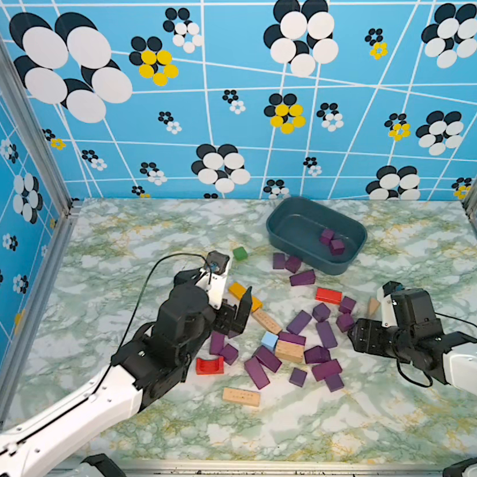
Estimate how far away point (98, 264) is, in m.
1.101
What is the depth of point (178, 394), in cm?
88.8
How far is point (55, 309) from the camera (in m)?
1.015
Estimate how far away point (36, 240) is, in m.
1.158
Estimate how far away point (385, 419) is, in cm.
85.2
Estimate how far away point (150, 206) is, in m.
1.236
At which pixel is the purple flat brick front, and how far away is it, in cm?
(320, 370), 91.7 cm
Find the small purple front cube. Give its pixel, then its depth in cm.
(297, 378), 89.9 cm
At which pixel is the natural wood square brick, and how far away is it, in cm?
(285, 351), 91.8 cm
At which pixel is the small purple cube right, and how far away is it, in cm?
(333, 382), 89.4 cm
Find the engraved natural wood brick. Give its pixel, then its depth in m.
(267, 321), 0.976 m
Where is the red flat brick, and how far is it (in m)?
(333, 296), 1.014 m
